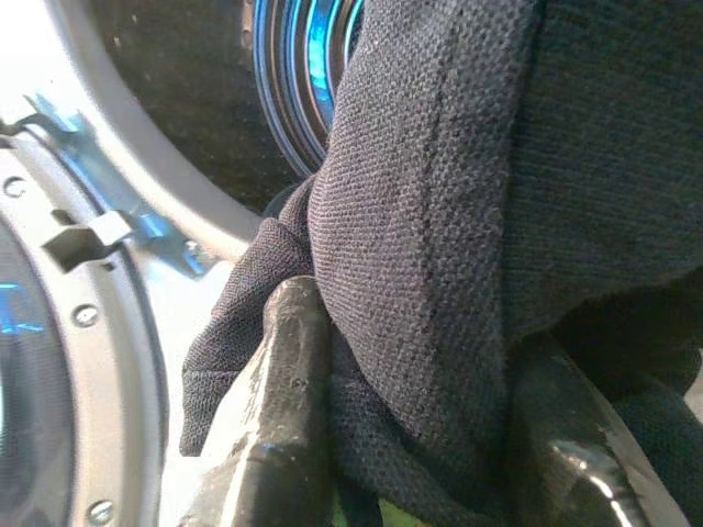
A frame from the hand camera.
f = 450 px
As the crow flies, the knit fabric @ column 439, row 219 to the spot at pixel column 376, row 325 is two centimetres.
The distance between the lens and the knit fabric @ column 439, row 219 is six centimetres.
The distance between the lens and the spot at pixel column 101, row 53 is twenty-five centimetres.
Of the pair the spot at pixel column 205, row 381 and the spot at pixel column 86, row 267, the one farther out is the spot at pixel column 86, row 267.
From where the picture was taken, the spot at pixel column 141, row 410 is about twenty-three centimetres away.
